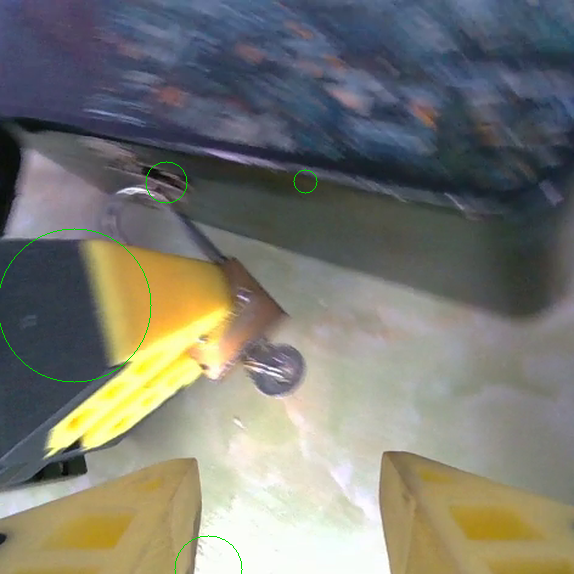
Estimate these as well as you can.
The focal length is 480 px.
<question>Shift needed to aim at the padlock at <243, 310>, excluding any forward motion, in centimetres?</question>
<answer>1.2 left; 1.0 up</answer>
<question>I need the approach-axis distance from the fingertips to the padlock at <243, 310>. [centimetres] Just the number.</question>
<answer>5.4</answer>
